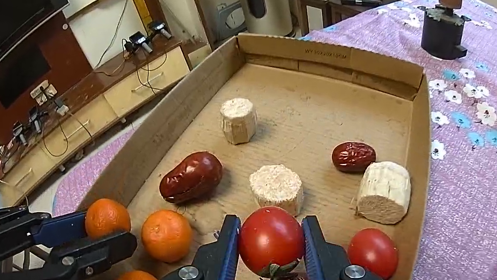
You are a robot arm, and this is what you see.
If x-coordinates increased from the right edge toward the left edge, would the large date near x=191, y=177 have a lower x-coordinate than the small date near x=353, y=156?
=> no
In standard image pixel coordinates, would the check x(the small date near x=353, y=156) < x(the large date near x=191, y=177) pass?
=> no
